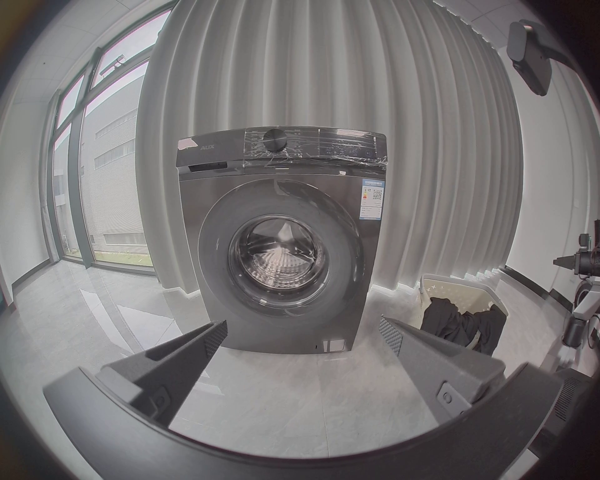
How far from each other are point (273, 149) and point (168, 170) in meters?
0.787

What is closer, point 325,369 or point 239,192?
point 239,192

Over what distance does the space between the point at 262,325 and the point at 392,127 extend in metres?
1.136

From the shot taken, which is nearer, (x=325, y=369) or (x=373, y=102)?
(x=325, y=369)

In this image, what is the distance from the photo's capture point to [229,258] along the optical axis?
17.97 inches

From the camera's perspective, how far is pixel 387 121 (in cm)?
66.9

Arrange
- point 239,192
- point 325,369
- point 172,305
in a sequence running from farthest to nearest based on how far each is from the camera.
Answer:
1. point 172,305
2. point 325,369
3. point 239,192

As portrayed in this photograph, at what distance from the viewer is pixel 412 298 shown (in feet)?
3.154

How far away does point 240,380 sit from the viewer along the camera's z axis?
494mm

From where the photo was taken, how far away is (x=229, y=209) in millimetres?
390

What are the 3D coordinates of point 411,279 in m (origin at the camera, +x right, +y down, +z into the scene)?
(0.824, 0.293, 1.027)

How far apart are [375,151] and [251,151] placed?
0.318 meters

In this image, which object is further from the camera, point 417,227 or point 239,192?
point 417,227

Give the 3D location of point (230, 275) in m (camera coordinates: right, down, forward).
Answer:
(-0.209, 0.109, 0.468)

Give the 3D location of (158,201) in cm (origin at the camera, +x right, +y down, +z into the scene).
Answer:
(-87.8, -23.8, 79.8)

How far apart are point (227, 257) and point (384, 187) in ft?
1.594

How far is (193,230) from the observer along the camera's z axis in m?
0.441

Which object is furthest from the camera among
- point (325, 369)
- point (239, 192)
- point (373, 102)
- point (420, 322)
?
point (373, 102)

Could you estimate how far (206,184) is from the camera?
0.396 m

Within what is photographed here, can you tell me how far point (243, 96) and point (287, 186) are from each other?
71.7 cm

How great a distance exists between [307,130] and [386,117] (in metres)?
0.648

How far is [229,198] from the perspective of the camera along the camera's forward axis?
381 mm

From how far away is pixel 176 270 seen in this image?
943mm
